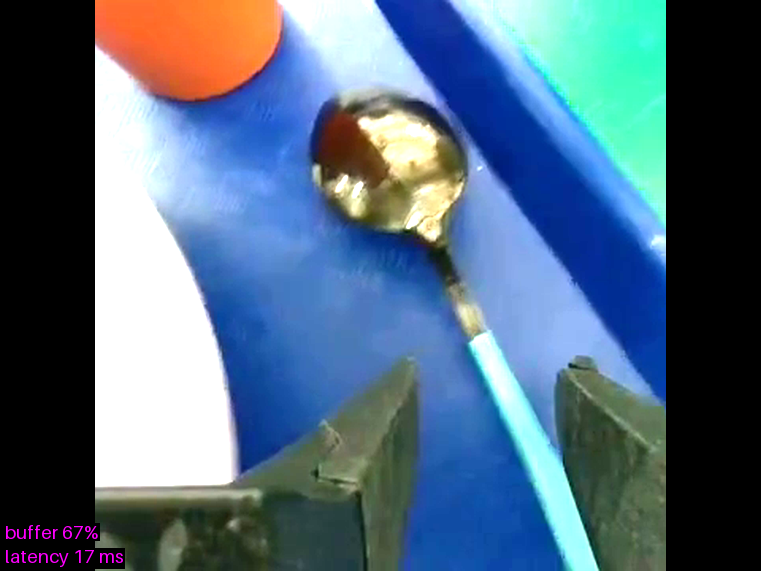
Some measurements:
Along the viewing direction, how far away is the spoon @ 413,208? Approximately 14 cm.
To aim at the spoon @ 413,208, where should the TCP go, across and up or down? 2 cm to the left and 3 cm up, then it's aligned.
